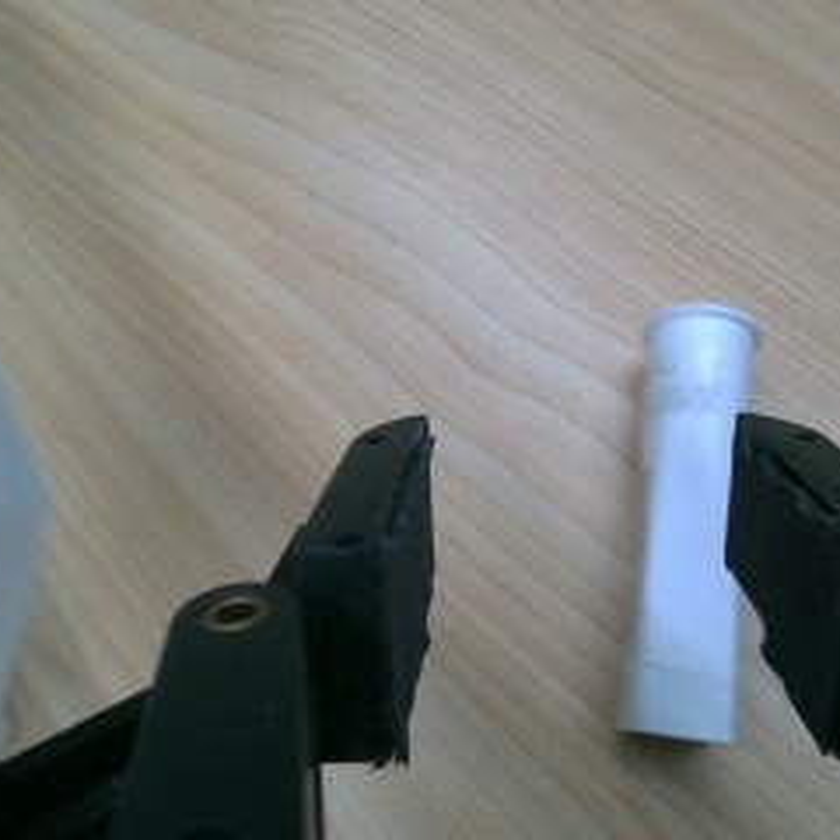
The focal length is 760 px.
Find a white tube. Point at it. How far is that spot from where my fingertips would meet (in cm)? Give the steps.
Where the fingertips would meet: pixel (577, 464), depth: about 11.2 cm
White tube: pixel (687, 540), depth: about 14.9 cm
Forward = object depth - fingertip depth = 14.9 - 11.2 = 3.7 cm
Right of the fingertips: about 2.5 cm
Down from the fingertips: about 1.7 cm
Distance = sqrt(forward^2 + right^2 + down^2) = sqrt(3.7^2 + 2.5^2 + 1.7^2) = 4.8 cm
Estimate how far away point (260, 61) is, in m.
0.23
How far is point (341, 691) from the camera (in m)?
0.07
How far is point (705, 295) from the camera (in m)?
0.20
